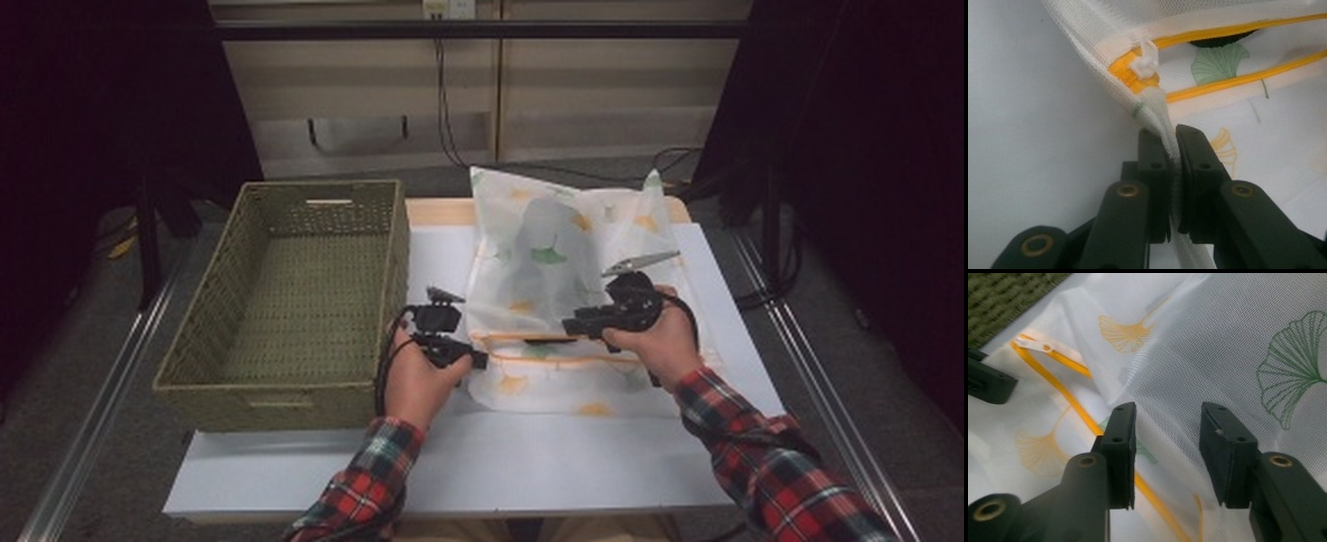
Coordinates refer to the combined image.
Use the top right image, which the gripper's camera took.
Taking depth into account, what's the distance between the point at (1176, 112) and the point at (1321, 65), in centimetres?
14.1 centimetres
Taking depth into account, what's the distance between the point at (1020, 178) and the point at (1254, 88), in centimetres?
15.3 centimetres
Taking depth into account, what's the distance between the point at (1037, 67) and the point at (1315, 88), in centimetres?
20.0 centimetres
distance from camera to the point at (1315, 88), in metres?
0.211 metres
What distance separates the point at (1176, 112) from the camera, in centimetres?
15.7 centimetres
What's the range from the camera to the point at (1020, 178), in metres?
0.116 metres
